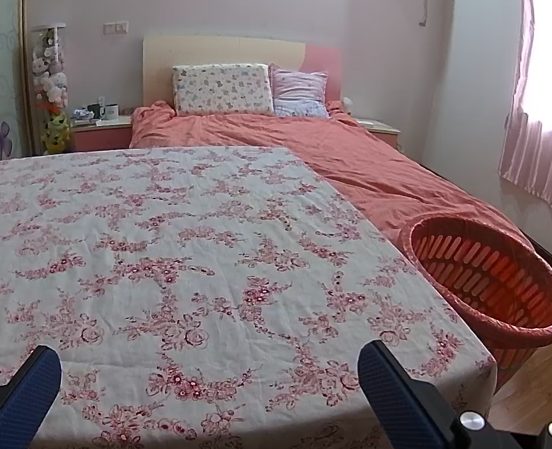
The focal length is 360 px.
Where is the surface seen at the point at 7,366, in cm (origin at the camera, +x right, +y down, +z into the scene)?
(-17.8, 9.6, 18.0)

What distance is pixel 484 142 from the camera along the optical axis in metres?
2.599

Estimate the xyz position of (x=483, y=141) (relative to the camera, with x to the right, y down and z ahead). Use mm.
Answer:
(1764, -703, 2606)

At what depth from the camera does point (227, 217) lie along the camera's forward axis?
41.9cm

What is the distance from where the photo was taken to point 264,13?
2.362m

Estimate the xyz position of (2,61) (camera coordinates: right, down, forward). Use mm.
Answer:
(-1598, -1054, 1560)

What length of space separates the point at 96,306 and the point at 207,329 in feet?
0.300

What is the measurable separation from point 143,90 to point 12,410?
2.528m

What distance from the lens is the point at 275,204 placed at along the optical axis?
1.536 feet

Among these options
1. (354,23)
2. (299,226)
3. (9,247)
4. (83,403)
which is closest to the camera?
(83,403)

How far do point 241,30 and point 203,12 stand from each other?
0.312m

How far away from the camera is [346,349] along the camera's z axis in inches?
9.95

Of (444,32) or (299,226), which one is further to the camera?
(444,32)

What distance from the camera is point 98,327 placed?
234mm

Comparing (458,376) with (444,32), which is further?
(444,32)

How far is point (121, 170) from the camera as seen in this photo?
52.7cm

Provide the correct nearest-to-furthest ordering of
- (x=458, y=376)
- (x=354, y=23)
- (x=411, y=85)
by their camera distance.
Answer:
(x=458, y=376) < (x=354, y=23) < (x=411, y=85)

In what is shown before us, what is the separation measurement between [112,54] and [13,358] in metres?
2.532

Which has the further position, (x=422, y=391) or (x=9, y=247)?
(x=9, y=247)

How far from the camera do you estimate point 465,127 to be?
2.780m

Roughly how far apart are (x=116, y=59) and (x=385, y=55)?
2.182 meters

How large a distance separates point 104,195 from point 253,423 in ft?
1.196

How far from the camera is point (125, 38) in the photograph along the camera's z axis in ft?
6.983
